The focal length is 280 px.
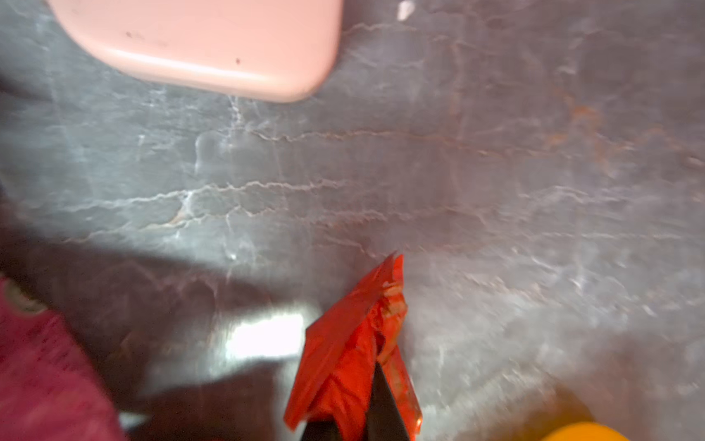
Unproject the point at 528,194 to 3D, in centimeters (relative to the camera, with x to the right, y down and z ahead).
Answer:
(8.5, -1.2, 13.5)

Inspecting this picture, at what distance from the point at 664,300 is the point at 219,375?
9.96 inches

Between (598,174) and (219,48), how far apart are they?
0.573ft

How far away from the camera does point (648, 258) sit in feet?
0.524

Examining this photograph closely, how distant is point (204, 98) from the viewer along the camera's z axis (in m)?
0.099

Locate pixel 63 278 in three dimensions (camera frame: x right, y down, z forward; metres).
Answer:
(-0.104, 0.020, 0.100)

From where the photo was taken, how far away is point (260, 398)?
12.5cm

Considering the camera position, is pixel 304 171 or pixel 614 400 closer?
pixel 304 171

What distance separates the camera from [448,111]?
0.388ft

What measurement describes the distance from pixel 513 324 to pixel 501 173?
7.6 centimetres

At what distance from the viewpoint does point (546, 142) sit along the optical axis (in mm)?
131

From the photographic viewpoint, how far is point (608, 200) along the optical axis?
0.146 metres

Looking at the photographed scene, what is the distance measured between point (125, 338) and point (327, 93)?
0.119 metres

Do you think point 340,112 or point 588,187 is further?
point 588,187

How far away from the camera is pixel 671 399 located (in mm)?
190

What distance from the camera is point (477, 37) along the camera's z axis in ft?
0.376

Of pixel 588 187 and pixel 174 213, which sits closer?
pixel 174 213
